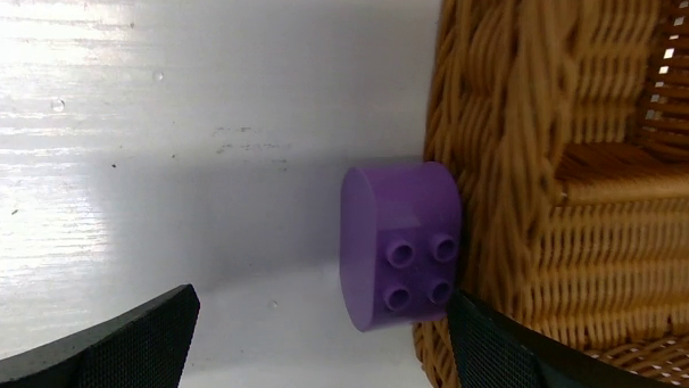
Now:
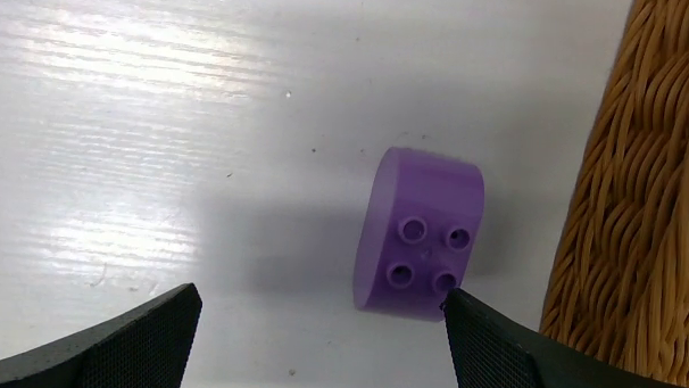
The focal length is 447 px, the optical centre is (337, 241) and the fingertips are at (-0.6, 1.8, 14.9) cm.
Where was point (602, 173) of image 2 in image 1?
[442, 140]
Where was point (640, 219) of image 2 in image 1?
[477, 195]
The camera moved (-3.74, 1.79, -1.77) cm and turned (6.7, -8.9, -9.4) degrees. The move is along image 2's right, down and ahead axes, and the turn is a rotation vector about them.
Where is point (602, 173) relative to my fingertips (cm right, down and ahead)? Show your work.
Same point in image 1: (442, 140)
Lens distortion: small
With the camera's turn undone = (442, 140) rotated by (-6.7, 8.9, 9.4) degrees = (528, 215)
Shift in x = 528 - 602 = -74 px
Pixels from centre = 528 - 337 = 191 px
Depth = (focal length · move right - pixels from centre · move ahead) / shift = (447 · (-3.74) - 191 · (-1.77)) / (-74) = (-1671.78 - (-338.07)) / (-74) = -1333.71 / (-74) = 18.0 cm
Right of the camera = (x - centre x) · depth / focal length = (602 - 337) · 18.0 / 447 = 10.7 cm
Down from the camera = (y - centre y) · depth / focal length = (173 - 241) · 18.0 / 447 = -2.7 cm
Offset = (right, down, depth) - fingertips = (10.7, -2.7, 18.0) - (-0.6, 1.8, 14.9) = (11.3, -4.5, 3.1) cm
Would the fingertips close on that exact spot? no
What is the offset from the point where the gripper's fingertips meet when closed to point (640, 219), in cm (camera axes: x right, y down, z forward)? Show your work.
Same point in image 1: (477, 195)
Lens distortion: small
With the camera's turn undone = (477, 195) rotated by (-6.7, 8.9, 9.4) degrees = (559, 277)
Shift in x = 559 - 640 = -81 px
Pixels from centre = 559 - 337 = 222 px
Depth = (focal length · move right - pixels from centre · move ahead) / shift = (447 · (-3.74) - 222 · (-1.77)) / (-81) = (-1671.78 - (-392.94)) / (-81) = -1278.84 / (-81) = 15.8 cm
Right of the camera ≈ 10.9 cm
Down from the camera ≈ -0.8 cm
Offset = (right, down, depth) - fingertips = (10.9, -0.8, 15.8) - (-0.6, 1.8, 14.9) = (11.5, -2.6, 0.9) cm
Would the fingertips close on that exact spot? no
